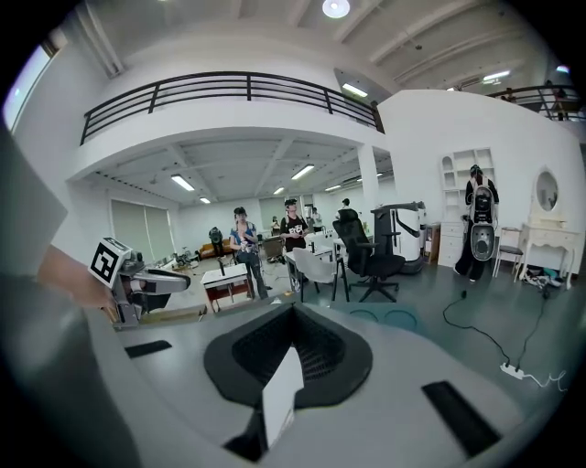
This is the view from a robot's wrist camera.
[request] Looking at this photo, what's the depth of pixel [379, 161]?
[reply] 372.7cm.
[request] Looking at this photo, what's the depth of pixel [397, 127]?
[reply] 213.5cm.
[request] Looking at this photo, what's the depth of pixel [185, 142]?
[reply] 165.7cm.
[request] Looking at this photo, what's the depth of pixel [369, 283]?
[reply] 153.5cm.
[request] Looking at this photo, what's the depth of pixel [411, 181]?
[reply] 223.9cm.
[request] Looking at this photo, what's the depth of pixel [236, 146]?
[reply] 227.6cm.
